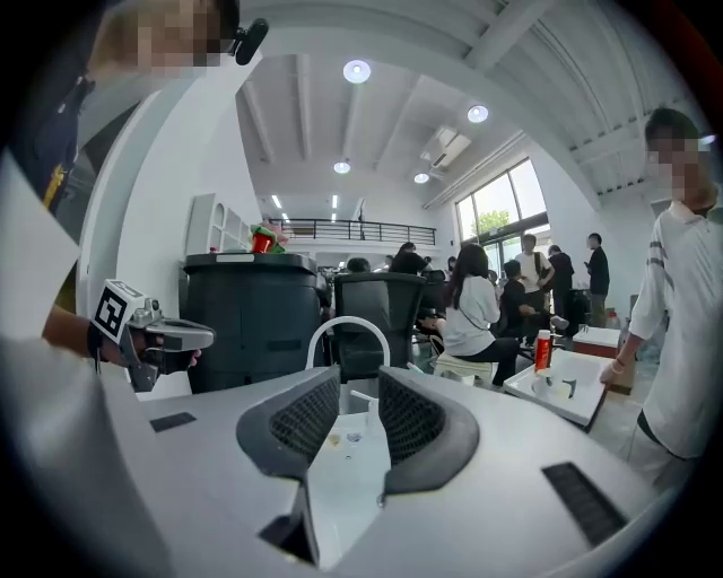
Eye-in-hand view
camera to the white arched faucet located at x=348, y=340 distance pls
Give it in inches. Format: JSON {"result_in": 36.0}
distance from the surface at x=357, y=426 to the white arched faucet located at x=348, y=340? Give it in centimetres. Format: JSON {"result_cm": 50.0}
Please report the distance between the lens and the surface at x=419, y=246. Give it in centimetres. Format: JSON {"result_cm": 638.4}
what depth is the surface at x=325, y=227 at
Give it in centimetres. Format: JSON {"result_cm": 623.8}
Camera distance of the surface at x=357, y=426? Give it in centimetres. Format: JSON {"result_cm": 43.4}
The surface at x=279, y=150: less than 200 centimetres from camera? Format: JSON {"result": false}
